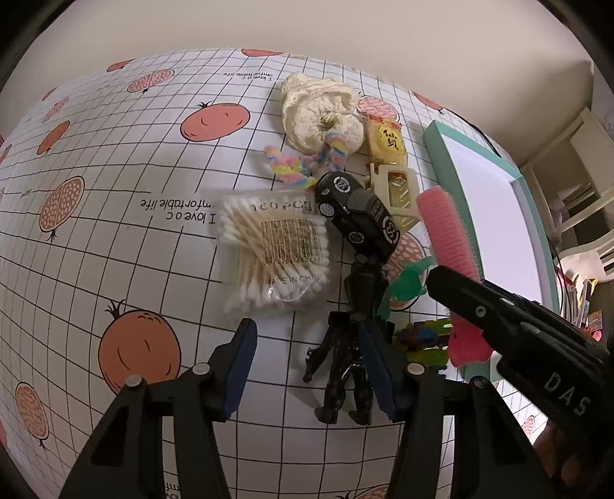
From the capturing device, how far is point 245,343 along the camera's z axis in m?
0.092

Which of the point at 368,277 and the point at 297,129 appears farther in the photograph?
the point at 297,129

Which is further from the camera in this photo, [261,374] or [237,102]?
[237,102]

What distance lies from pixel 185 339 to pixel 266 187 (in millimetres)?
123

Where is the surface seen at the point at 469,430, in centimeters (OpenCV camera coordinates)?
(5.1, 5.2, 4.6)

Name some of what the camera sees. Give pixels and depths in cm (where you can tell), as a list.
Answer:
- black toy car (357, 219): 13.7 cm
- green toy (407, 280): 14.6 cm
- rainbow rope (296, 161)

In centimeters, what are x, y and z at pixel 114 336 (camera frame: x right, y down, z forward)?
(-13.0, 5.0, 11.5)

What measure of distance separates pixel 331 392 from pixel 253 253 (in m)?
0.090

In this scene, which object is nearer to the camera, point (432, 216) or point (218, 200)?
point (432, 216)

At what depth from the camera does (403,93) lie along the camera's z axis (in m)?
0.285

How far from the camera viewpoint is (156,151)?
0.544 ft

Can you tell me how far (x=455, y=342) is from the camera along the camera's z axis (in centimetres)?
10.2

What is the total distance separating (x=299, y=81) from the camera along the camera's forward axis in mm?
184

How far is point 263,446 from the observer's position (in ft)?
0.376

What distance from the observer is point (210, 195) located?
162 millimetres

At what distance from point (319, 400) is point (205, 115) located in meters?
0.266

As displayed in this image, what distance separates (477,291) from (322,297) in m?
0.096

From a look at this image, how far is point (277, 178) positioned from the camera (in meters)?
0.177
